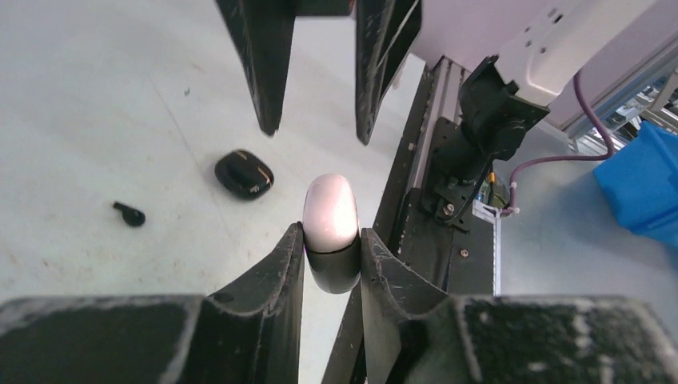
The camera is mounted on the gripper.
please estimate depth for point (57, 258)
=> 25 centimetres.
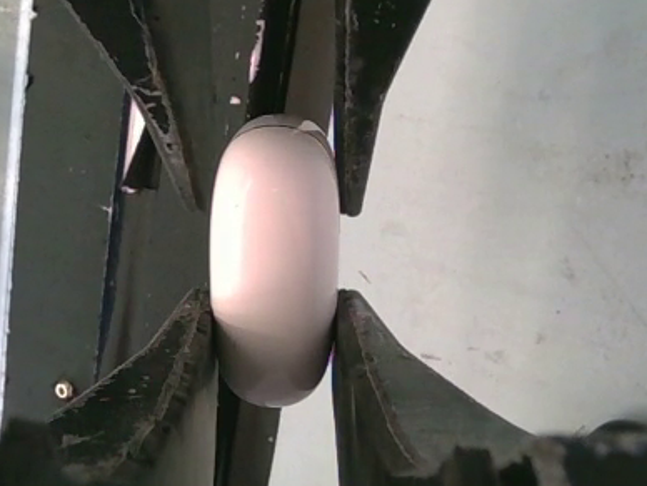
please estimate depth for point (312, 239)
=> 12 centimetres.
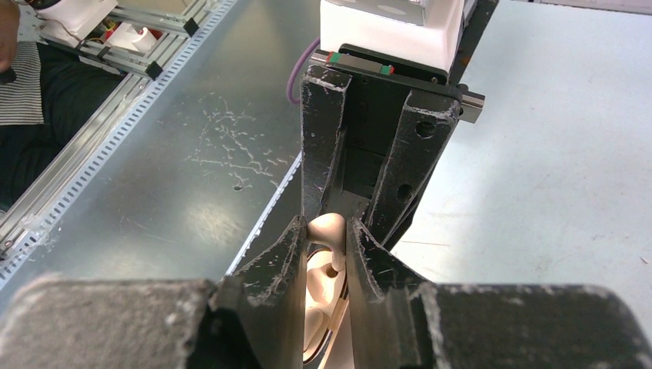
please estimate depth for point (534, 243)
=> 36 centimetres.
